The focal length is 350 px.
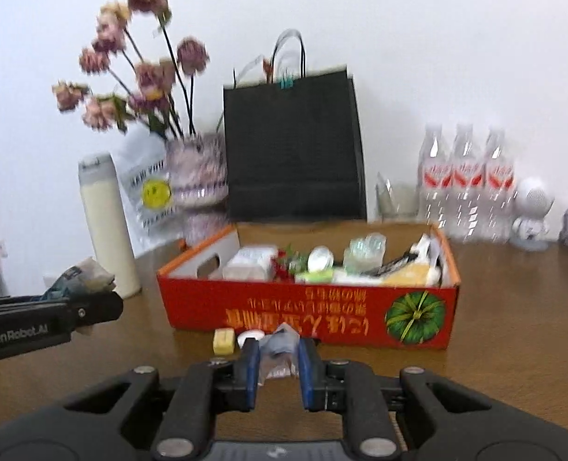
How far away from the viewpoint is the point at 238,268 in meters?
0.480

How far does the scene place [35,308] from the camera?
0.354 feet

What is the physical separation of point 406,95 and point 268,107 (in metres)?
0.269

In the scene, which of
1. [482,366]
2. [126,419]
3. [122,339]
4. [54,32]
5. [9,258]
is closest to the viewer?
[126,419]

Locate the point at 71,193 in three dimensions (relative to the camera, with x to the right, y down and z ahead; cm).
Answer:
(-70.2, -13.9, 99.0)

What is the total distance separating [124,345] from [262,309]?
0.600ft

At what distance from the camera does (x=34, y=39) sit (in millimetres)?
863

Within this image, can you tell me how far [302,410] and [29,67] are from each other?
138.1 cm

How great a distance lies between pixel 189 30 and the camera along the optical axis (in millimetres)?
708

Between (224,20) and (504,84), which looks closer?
(504,84)

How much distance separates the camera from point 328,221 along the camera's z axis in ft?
2.033

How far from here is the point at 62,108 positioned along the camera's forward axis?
621mm

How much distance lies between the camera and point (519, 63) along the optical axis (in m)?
0.510

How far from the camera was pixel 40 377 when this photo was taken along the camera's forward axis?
30.6 cm

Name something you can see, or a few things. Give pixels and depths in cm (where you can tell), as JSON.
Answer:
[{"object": "blue packet", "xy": [84, 276]}, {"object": "small crumpled grey-white wrapper", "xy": [282, 341]}, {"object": "red box", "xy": [323, 306], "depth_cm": 32.8}, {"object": "yellow block", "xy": [224, 341], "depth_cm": 34.8}]

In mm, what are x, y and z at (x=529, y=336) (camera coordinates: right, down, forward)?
(271, 108, 295)

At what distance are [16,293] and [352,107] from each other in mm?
1744

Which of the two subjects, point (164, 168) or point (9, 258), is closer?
point (164, 168)
